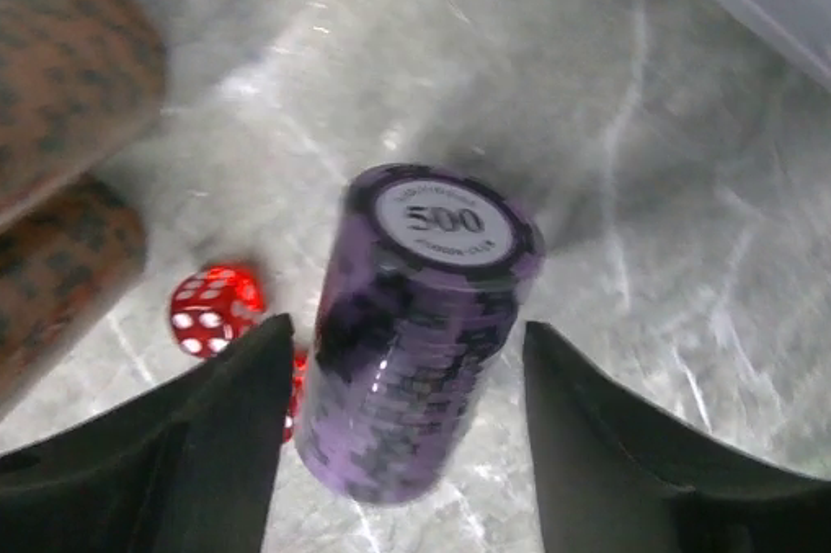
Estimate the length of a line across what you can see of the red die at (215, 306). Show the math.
True span: about 2.4 cm
Edge pixels: (174, 334), (256, 280)
Span in pixels = sqrt((256 - 174)^2 + (334 - 280)^2) = 98 px
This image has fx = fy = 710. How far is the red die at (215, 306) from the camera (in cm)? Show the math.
Distance from the camera = focal length * true span / span in pixels = 710 * 2.4 / 98 = 17.4 cm
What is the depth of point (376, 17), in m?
0.15
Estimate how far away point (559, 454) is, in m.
0.10
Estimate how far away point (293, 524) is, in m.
0.23
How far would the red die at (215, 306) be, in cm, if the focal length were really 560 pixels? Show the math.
Distance from the camera = focal length * true span / span in pixels = 560 * 2.4 / 98 = 13.7 cm
